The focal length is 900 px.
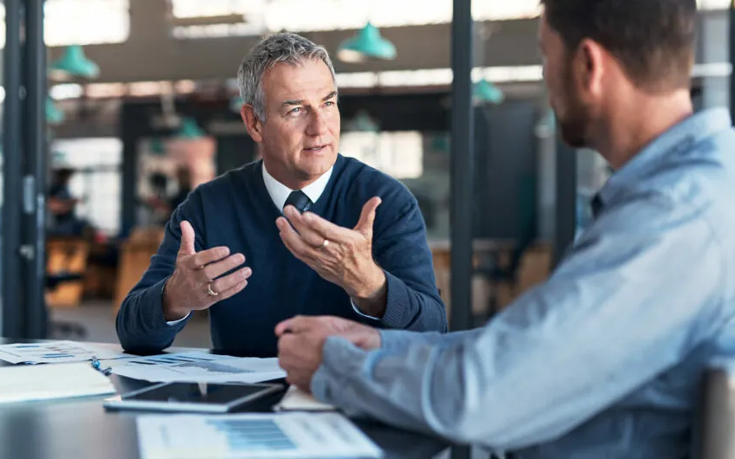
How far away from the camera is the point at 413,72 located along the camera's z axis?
12.6m

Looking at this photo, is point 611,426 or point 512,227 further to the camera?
point 512,227

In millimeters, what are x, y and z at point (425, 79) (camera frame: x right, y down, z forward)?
(853, -2211, 13236)

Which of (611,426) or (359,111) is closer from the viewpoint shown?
(611,426)

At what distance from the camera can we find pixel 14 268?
4.22 m

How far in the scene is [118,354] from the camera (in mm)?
1777

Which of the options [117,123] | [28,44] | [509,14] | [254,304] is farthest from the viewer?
[117,123]

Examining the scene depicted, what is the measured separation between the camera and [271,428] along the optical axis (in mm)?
1130

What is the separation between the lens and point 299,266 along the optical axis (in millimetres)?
2104

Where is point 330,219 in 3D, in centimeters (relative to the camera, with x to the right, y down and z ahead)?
(-9, -2, 219)

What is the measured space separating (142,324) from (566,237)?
2.41 m

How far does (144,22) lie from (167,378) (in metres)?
11.1

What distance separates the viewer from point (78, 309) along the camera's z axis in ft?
38.8

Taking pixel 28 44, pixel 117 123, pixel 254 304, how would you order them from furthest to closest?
1. pixel 117 123
2. pixel 28 44
3. pixel 254 304

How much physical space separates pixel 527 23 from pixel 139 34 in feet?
31.2

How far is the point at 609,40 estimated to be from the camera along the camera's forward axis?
1.13 meters

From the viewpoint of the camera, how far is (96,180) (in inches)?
740

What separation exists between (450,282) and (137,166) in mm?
13959

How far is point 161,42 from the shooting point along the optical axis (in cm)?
1244

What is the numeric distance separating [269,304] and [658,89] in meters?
1.16

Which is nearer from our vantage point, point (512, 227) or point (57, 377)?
point (57, 377)

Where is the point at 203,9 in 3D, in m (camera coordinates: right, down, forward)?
(-2.03, -2.70, 11.03)

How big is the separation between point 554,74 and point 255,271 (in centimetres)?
109
